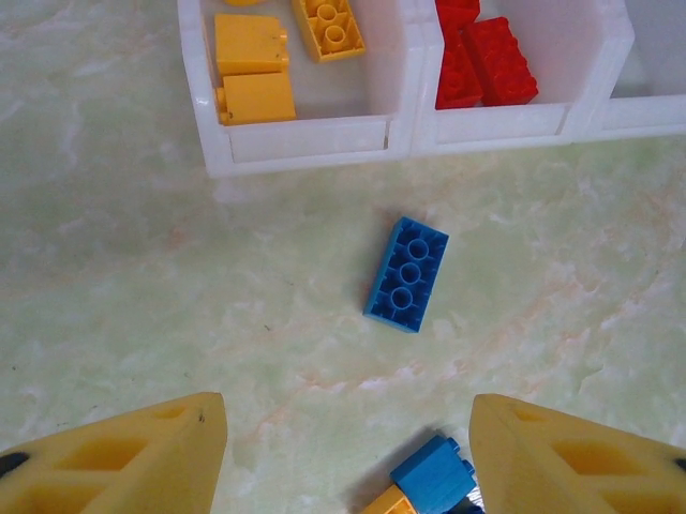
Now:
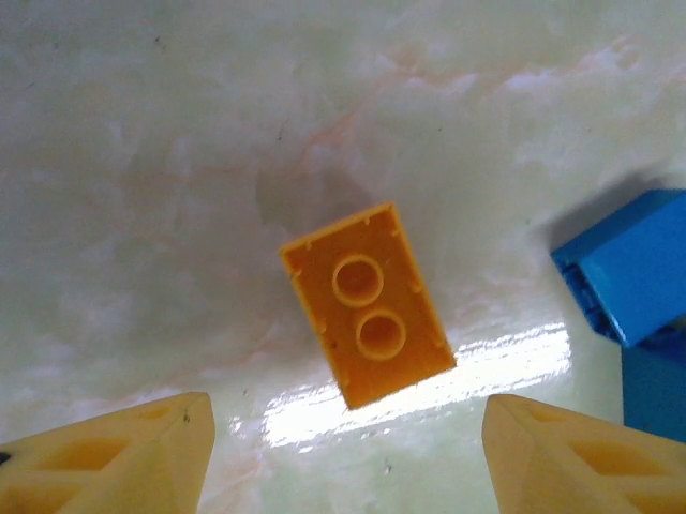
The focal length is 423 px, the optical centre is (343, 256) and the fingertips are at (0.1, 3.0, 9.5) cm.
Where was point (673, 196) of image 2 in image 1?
[445, 440]
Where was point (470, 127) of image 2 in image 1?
[343, 409]
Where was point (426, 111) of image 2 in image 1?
[321, 402]
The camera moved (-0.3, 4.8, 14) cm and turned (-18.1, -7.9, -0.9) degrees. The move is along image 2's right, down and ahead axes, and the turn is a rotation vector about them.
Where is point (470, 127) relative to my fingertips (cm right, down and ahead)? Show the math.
Same point in image 1: (343, 409)
Lens distortion: small
Without the rotation = (343, 409) rotated by (18.1, 7.9, 0.9) degrees = (399, 270)
Disparity in y = 270 - 127 = 143 px
Pixels from centre = 270 - 256 = 14 px
Depth = (focal length × move down - pixels from centre × move ahead) / disparity = (423 × 4.8 - 14 × 14) / 143 = (2030.4 - 196) / 143 = 1834.4 / 143 = 12.8 cm
Right of the camera = (x - centre x) × depth / focal length = (470 - 343) × 12.8 / 423 = 3.8 cm
Down from the camera = (y - centre y) × depth / focal length = (127 - 256) × 12.8 / 423 = -3.9 cm
Offset = (right, down, depth) - fingertips = (3.8, -3.9, 12.8) - (0.1, 3.0, 9.5) = (3.7, -6.9, 3.3) cm
Would closing now pinch that exact spot? no
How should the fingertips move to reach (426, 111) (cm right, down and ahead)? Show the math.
Same point in image 1: (321, 402)
Lens distortion: small
Without the rotation = (321, 402) rotated by (18.1, 7.9, 0.9) degrees = (378, 263)
Disparity in y = 263 - 111 = 152 px
Pixels from centre = 263 - 256 = 7 px
Depth = (focal length × move down - pixels from centre × move ahead) / disparity = (423 × 4.8 - 7 × 14) / 152 = (2030.4 - 98) / 152 = 1932.4 / 152 = 12.7 cm
Right of the camera = (x - centre x) × depth / focal length = (426 - 343) × 12.7 / 423 = 2.5 cm
Down from the camera = (y - centre y) × depth / focal length = (111 - 256) × 12.7 / 423 = -4.4 cm
Offset = (right, down, depth) - fingertips = (2.5, -4.4, 12.7) - (0.1, 3.0, 9.5) = (2.4, -7.4, 3.2) cm
Would closing now pinch that exact spot? no
